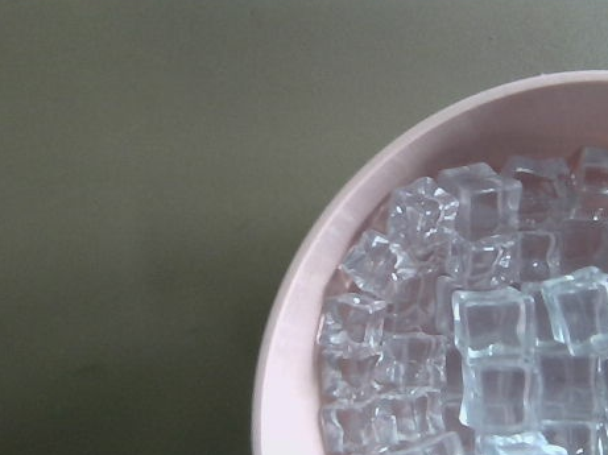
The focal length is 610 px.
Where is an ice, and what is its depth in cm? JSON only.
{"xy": [487, 194], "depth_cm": 22.4}
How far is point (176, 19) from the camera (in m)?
0.272
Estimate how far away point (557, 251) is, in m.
0.222
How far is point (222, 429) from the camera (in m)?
0.270
